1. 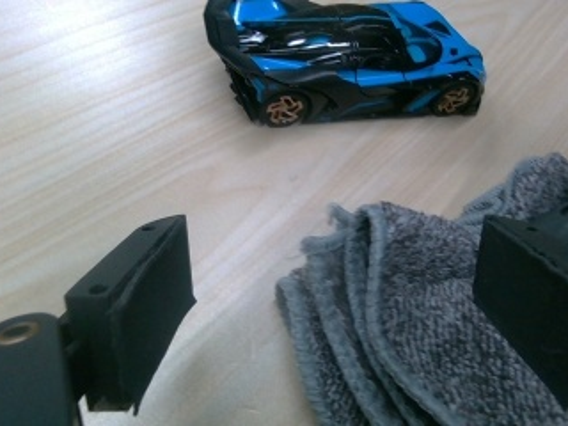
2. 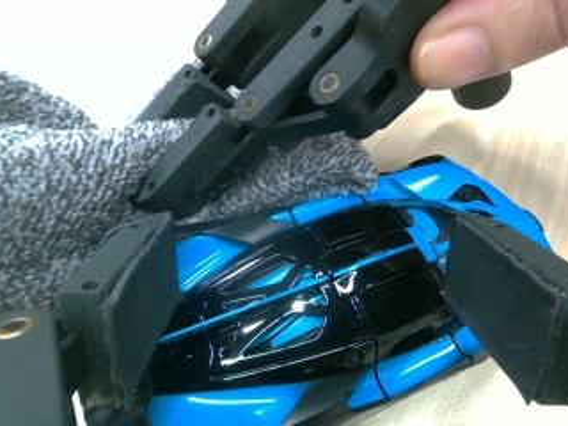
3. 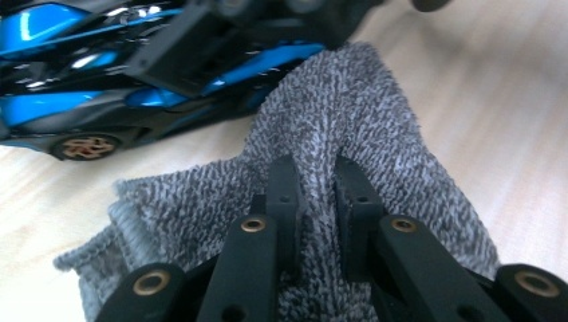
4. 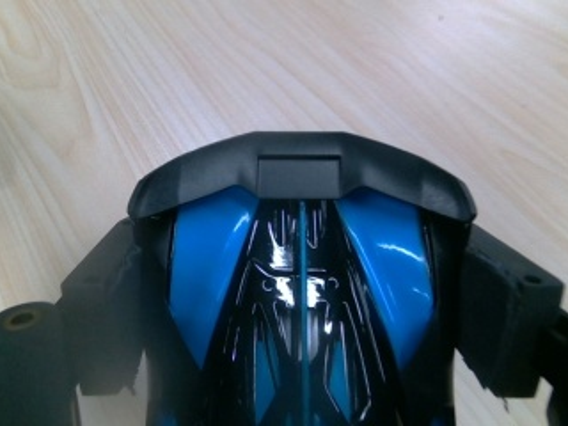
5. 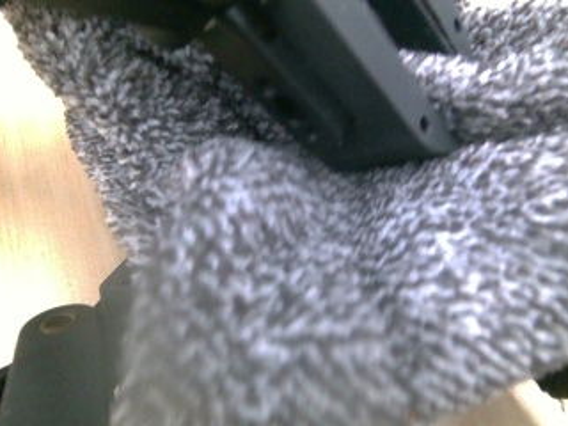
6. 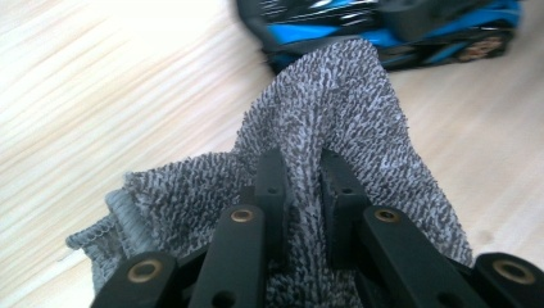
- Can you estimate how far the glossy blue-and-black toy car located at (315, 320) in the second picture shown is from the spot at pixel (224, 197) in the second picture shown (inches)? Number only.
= 1.8
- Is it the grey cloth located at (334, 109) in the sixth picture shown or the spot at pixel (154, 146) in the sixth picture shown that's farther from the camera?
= spot at pixel (154, 146) in the sixth picture shown
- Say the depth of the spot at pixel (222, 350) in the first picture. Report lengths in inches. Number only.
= 5.1
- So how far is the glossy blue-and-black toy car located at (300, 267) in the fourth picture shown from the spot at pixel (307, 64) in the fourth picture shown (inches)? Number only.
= 6.8
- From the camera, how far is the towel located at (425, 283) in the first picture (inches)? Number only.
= 4.7
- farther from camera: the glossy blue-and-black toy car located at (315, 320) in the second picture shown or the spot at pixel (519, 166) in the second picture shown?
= spot at pixel (519, 166) in the second picture shown
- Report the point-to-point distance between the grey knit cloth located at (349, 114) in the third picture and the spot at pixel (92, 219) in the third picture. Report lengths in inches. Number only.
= 4.3
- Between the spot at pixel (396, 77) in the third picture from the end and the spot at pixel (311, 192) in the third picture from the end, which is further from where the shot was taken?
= spot at pixel (396, 77) in the third picture from the end
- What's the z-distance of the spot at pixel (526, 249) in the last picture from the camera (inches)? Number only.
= 4.8
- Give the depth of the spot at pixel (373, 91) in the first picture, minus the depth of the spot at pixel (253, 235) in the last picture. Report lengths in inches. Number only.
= 4.6
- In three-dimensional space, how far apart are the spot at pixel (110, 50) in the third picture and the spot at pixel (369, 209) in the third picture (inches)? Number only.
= 4.3
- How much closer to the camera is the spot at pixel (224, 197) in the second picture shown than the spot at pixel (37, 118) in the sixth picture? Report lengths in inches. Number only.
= 1.0
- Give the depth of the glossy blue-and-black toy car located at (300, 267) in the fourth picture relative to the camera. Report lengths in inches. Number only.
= 3.0
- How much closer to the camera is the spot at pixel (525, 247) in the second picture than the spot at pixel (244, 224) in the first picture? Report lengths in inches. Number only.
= 3.2
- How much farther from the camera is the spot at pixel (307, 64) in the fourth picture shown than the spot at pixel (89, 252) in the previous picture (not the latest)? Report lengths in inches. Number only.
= 4.3
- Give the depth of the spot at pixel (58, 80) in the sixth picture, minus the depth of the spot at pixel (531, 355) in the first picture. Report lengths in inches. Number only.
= 3.1
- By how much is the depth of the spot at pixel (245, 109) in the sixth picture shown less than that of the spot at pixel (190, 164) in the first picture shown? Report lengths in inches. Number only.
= 0.9
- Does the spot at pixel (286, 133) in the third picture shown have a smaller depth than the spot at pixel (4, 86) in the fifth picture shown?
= Yep
